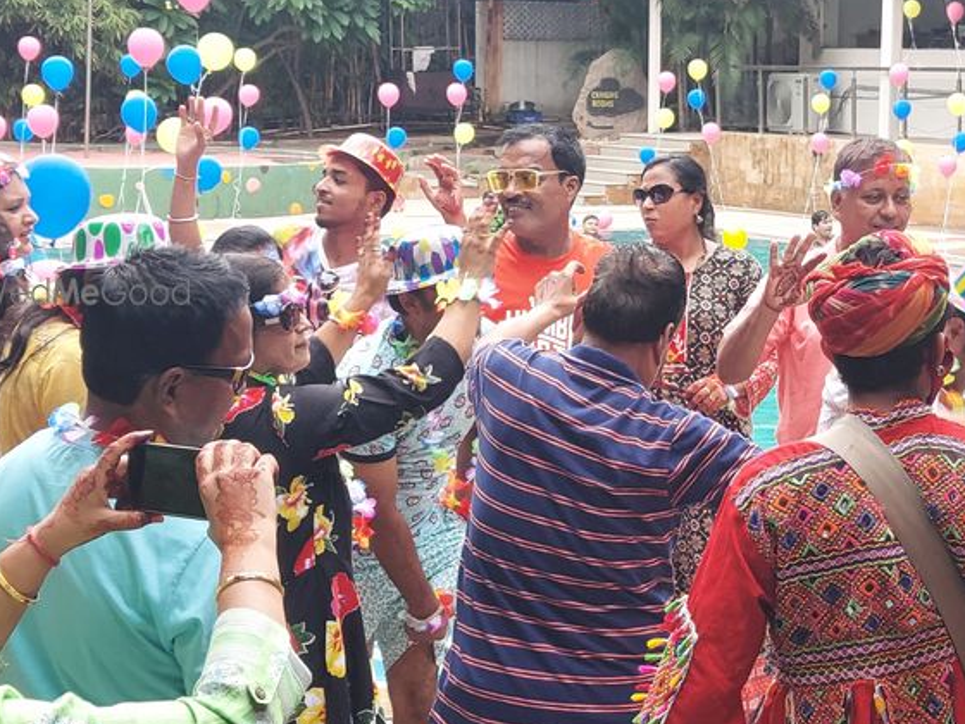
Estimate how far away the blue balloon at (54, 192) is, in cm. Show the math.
Edges: (53, 154), (53, 240)
Actual span ~ 32.4 cm
Apparent span = 240 - 154 = 86 px
Focal length ~ 1720 px
Distance = focal length * actual span / apparent span = 1720 * 32.4 / 86 = 648.0 cm
